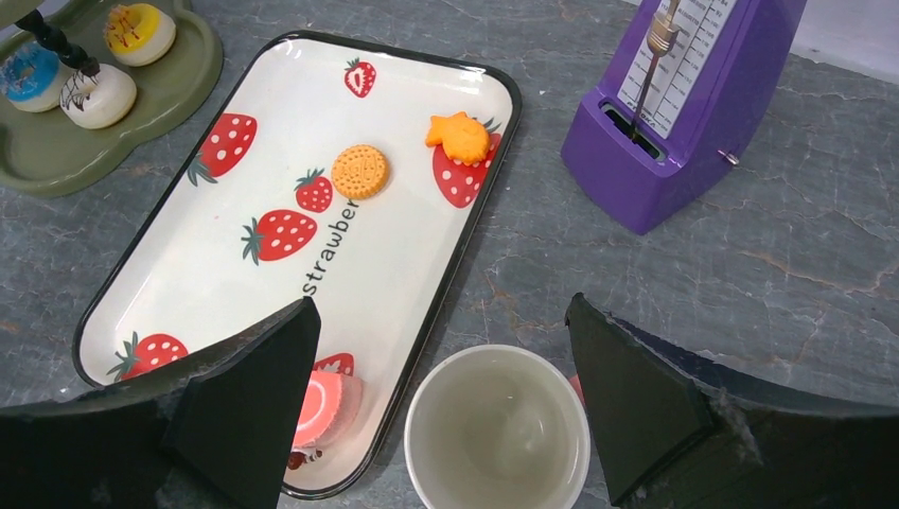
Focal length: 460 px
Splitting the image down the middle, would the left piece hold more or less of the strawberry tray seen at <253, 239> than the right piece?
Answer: more
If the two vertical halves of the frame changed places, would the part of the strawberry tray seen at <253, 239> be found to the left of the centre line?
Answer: no
